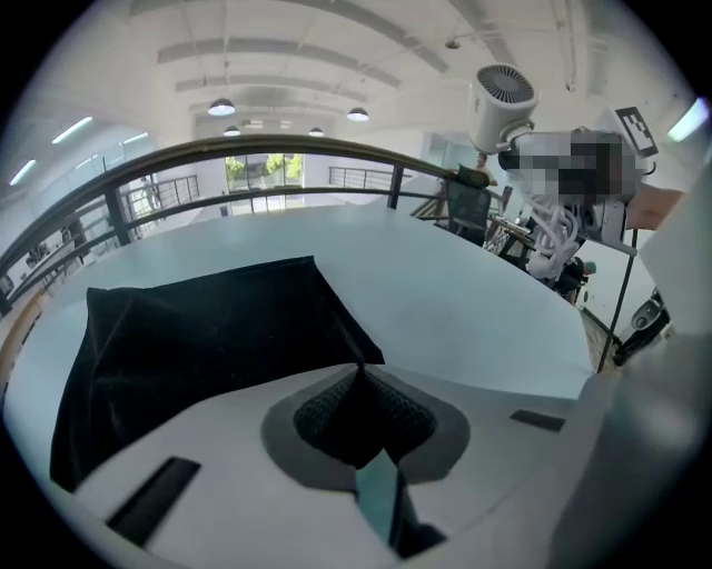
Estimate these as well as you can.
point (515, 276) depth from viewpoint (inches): 12.5
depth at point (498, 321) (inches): 7.5
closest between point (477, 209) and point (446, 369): point (446, 369)
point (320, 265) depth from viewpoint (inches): 10.5
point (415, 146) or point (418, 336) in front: point (418, 336)
